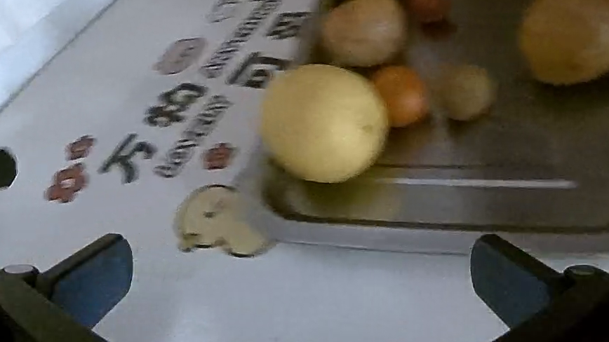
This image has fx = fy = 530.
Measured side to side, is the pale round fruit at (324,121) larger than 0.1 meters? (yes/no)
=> no
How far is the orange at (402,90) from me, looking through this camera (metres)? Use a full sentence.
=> The orange at (402,90) lies at roughly 0.264 meters from the camera.
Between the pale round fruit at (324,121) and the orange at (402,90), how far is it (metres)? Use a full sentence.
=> The straight-line distance between the orange at (402,90) and the pale round fruit at (324,121) is 0.054 meters.
